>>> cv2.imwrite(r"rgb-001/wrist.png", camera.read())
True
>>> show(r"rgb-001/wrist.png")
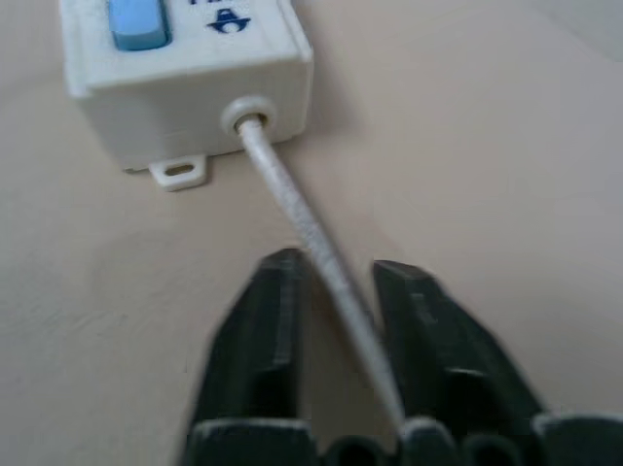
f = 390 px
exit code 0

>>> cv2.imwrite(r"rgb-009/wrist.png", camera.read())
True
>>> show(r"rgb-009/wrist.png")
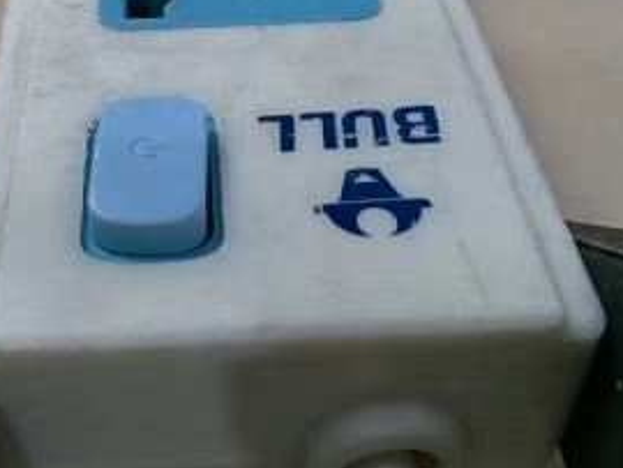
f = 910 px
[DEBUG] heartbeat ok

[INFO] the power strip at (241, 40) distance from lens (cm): 9.7
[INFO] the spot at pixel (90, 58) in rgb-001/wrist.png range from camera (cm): 10.0
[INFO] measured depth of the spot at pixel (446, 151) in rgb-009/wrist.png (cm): 8.7
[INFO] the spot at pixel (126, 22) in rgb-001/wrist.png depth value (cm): 10.3
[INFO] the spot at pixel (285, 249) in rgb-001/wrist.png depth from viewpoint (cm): 9.0
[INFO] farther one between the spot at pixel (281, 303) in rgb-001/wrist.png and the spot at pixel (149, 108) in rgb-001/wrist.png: spot at pixel (149, 108) in rgb-001/wrist.png
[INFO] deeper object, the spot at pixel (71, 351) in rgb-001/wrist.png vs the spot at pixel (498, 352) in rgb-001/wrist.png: spot at pixel (71, 351) in rgb-001/wrist.png
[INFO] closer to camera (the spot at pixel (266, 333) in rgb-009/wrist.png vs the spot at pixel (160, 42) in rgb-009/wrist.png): spot at pixel (266, 333) in rgb-009/wrist.png
